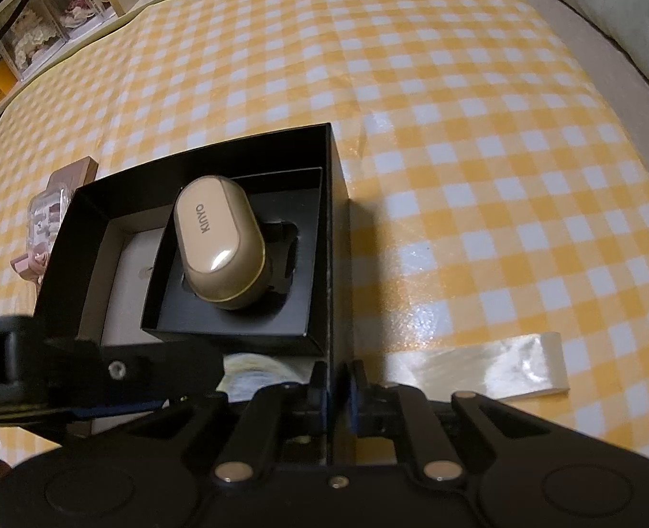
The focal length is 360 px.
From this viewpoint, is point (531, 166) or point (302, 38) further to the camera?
point (302, 38)

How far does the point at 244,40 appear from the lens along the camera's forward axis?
0.342m

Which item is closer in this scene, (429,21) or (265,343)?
(265,343)

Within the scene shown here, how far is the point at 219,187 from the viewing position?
0.566 ft

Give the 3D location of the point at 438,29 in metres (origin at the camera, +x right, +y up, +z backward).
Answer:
(0.112, 0.240, -0.292)

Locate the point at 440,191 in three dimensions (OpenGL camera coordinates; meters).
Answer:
(0.075, 0.047, -0.220)

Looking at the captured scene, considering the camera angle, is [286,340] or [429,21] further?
[429,21]

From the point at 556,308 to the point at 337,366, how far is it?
137 millimetres

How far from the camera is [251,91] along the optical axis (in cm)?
30.1

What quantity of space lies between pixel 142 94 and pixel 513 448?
0.450 m

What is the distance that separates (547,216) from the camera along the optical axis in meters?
0.197

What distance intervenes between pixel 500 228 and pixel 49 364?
22.8cm

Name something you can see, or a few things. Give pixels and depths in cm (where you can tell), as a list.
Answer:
- tablecloth [478, 150]: 22.7 cm
- box wall [336, 255]

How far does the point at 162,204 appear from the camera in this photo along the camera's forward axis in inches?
9.25

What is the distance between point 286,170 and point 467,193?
0.116 metres

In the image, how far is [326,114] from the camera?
0.267 m

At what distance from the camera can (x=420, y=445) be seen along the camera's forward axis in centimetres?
6.0

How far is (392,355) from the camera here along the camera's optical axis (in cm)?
18.2
